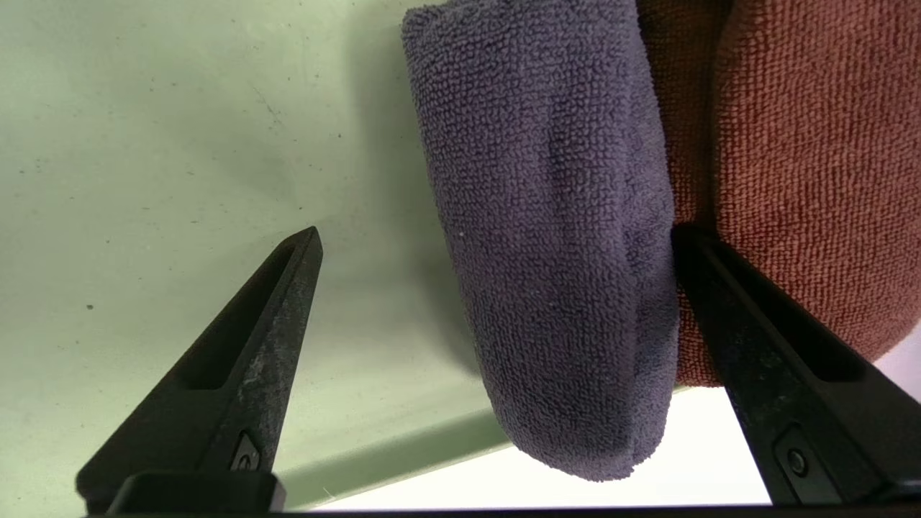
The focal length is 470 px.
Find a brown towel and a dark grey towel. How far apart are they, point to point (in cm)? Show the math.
Brown towel: pixel (794, 83), depth ≈ 8.5 cm
Dark grey towel: pixel (545, 141), depth ≈ 8.6 cm
Offset across the image ≈ 4.8 cm
Depth offset = 8.6 − 8.5 = 0.1 cm
Total distance = √(offset across the image² + depth offset²) = √(4.8² + 0.1²) = 4.8 cm
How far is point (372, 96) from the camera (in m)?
0.122
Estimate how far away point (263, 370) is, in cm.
8.4
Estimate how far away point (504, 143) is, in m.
0.086
